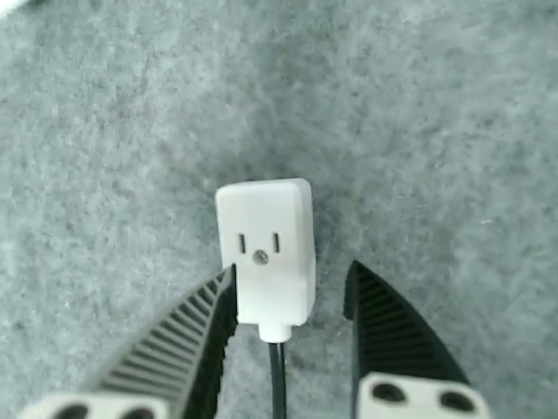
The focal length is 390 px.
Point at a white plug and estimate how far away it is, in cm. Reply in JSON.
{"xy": [264, 216], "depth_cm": 12.2}
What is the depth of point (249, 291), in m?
0.126
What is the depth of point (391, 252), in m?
0.140
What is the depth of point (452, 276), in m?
0.134
